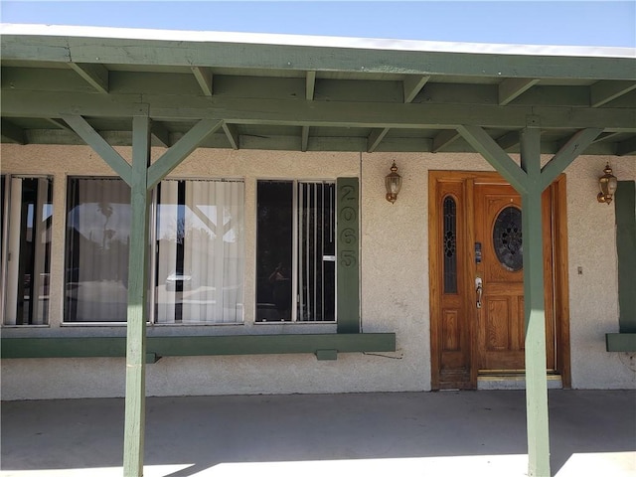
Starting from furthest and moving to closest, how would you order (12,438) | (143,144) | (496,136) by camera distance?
(496,136), (12,438), (143,144)

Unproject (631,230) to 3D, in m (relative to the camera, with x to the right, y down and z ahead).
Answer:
(3.53, -0.10, 5.22)

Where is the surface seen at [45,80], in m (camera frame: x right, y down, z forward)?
(-1.88, -1.09, 3.20)

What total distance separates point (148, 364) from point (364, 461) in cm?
249

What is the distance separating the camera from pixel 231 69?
316cm

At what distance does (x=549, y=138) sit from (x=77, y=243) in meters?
5.06

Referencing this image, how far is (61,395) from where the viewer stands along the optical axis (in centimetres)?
475

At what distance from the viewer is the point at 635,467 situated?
3.37 meters

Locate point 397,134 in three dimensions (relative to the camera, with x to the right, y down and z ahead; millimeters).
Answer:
(800, -1051, 4695)

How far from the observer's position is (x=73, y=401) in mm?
4684

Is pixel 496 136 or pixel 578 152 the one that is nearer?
pixel 578 152

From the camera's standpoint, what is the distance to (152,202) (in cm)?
499

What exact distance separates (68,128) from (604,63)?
4407mm

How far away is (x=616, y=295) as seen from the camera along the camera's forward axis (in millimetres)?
5219

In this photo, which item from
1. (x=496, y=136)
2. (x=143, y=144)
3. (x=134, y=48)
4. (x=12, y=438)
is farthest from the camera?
(x=496, y=136)

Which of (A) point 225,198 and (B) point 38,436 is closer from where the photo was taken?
(B) point 38,436

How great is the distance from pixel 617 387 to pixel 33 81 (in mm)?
6321

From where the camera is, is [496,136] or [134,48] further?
[496,136]

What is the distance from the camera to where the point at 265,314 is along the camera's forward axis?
16.5ft

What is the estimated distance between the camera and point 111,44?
2.68m

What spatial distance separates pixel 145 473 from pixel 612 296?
16.5 feet

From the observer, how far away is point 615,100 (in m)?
3.55

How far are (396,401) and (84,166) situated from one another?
13.3 feet
